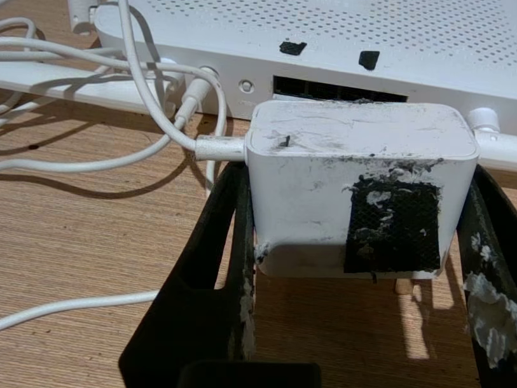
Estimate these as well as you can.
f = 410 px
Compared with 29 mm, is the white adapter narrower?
No.
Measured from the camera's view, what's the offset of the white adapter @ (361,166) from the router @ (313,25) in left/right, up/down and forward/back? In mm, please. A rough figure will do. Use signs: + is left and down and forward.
(-12, 64, -74)
